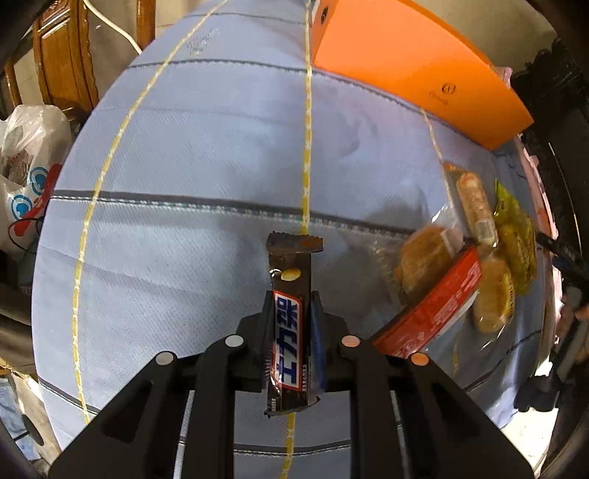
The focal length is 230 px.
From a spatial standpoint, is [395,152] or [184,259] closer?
[184,259]

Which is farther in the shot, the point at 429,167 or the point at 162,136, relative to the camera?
the point at 429,167

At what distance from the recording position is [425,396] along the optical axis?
0.151 feet

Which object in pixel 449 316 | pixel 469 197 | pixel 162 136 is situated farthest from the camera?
pixel 469 197

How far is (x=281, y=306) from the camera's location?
0.100m

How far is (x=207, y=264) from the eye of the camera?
12.2 centimetres

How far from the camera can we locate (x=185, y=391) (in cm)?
6.1

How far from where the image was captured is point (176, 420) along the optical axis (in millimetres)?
48

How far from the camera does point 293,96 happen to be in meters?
0.168

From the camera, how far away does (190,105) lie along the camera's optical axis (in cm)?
14.5

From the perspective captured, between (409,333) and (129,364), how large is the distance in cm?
16.6

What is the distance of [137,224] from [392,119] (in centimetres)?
24.4

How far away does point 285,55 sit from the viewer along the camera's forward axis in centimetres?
18.4

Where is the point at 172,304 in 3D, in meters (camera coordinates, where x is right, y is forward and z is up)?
(-0.067, 0.112, -0.034)

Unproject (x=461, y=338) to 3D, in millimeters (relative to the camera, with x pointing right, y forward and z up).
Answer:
(151, 146, -84)

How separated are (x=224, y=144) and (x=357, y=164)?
10.1 centimetres

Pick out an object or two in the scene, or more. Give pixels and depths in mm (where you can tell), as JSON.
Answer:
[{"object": "orange box", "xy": [408, 63]}, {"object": "blue cloth", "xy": [191, 155], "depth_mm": 135}, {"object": "red-edged pack", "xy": [438, 310], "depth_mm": 110}, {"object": "wooden chair", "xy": [62, 59]}, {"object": "brown chocolate bar", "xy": [290, 313], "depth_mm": 99}]

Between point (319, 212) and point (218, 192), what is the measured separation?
0.065 meters
